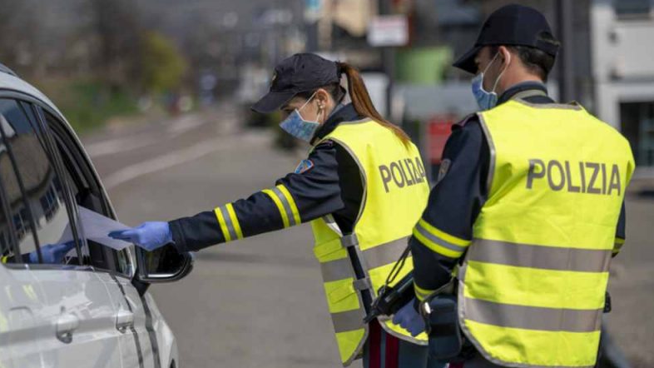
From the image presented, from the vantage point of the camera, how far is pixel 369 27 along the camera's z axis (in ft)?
76.9

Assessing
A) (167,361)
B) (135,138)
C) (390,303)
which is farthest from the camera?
(135,138)

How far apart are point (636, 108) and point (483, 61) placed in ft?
98.4

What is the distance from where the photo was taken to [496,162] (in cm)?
348

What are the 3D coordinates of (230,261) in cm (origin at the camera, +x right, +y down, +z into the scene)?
(-118, 94, 1604)

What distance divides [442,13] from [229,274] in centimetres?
6586

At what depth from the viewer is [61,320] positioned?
3.41m

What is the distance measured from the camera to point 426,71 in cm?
5056

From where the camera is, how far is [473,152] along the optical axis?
11.5 feet

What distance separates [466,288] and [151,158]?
39.6 m

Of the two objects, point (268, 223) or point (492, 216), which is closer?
point (492, 216)

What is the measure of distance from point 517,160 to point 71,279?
1.29 metres

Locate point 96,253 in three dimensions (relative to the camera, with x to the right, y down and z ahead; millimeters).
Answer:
(-826, 249, 4695)

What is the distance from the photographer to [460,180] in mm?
3499

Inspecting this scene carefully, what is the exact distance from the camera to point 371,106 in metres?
4.57

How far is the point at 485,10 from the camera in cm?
4627

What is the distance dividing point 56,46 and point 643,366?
226 ft

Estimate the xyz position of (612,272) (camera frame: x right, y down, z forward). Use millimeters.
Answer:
(2982, 925, 13728)

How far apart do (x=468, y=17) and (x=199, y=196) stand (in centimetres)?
5362

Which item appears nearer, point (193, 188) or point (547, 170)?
point (547, 170)

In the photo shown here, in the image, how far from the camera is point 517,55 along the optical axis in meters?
3.74

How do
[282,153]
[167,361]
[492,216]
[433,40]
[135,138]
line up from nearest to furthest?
[492,216] → [167,361] → [282,153] → [135,138] → [433,40]

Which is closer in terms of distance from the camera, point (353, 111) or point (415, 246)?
point (415, 246)
